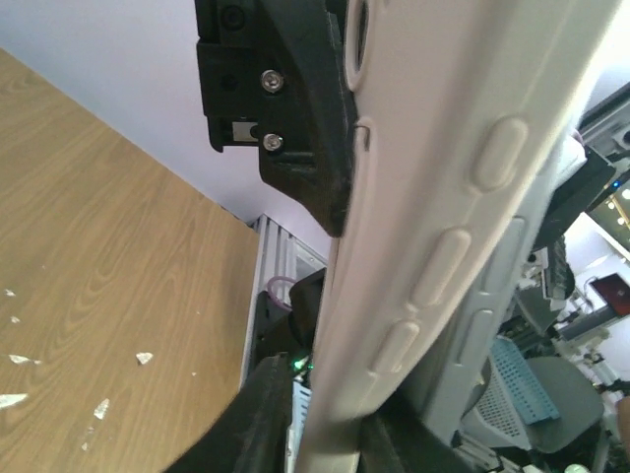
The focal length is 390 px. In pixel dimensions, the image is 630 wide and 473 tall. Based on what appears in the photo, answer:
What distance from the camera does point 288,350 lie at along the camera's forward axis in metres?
0.49

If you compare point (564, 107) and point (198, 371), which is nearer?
point (564, 107)

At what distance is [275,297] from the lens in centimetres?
60.9

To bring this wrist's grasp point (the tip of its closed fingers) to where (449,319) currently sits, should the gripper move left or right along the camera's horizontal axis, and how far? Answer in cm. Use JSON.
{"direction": "right", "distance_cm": 1.9}

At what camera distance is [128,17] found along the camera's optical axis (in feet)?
1.81

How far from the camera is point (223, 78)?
5.30 inches

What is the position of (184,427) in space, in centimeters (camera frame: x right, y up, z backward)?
(-13.0, -18.7, -38.5)

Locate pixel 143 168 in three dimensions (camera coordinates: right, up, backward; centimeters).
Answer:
(-26.0, 10.9, -58.7)

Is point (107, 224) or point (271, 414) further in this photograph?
point (107, 224)

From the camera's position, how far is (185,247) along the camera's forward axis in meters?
0.55

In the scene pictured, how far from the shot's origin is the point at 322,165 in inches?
3.37

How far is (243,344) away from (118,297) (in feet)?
0.56

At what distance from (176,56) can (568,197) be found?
0.56 metres

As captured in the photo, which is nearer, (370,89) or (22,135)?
(370,89)

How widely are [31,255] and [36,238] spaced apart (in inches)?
0.88

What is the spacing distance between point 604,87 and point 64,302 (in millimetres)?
842

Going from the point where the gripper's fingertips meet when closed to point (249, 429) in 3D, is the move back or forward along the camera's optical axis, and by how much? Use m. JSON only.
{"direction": "back", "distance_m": 0.034}

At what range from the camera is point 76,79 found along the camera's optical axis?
591 mm

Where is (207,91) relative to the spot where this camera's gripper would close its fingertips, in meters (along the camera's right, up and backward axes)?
(-0.039, 0.087, -0.042)

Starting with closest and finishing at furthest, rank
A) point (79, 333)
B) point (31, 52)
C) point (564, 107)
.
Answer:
point (564, 107) → point (79, 333) → point (31, 52)

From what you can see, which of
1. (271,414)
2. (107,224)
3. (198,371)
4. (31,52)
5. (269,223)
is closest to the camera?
(271,414)

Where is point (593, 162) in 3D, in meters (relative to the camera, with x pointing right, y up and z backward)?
(0.255, 0.071, -0.348)

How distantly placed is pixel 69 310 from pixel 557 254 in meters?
0.75

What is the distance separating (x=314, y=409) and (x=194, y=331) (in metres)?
0.43

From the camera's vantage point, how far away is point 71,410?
0.32m

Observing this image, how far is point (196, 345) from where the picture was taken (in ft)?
1.50

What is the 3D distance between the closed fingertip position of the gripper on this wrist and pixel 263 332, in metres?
0.46
